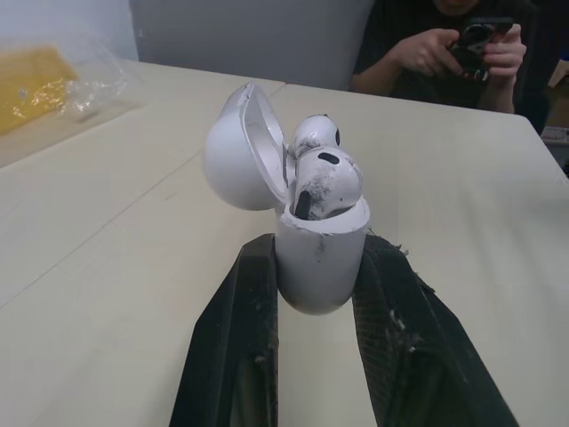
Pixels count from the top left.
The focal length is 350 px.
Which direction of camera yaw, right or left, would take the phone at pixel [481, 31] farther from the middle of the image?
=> left
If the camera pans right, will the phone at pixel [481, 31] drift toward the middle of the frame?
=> yes
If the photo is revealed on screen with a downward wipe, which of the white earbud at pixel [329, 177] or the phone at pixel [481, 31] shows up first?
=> the phone
